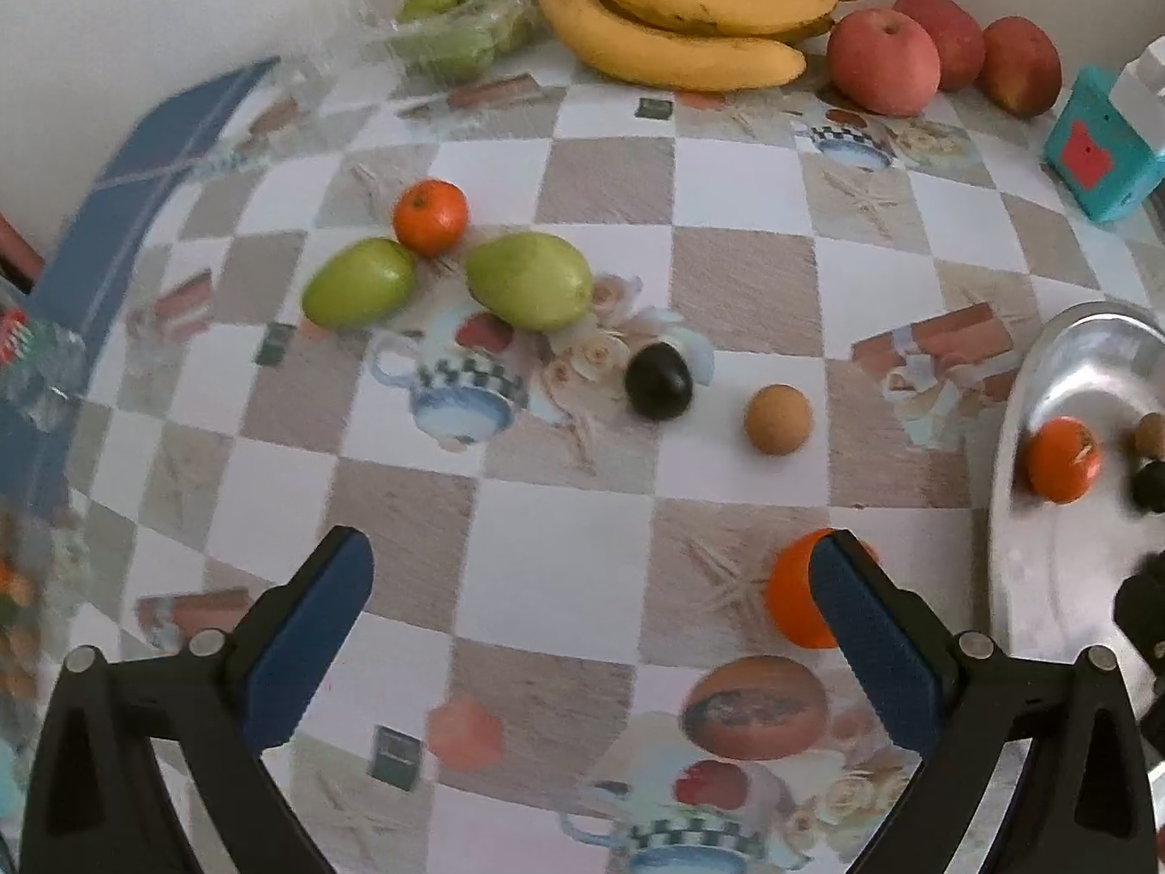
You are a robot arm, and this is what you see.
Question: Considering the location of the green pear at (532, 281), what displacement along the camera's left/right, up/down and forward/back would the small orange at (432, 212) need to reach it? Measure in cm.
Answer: right: 5.0 / down: 3.9 / back: 2.9

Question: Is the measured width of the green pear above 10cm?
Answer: nope

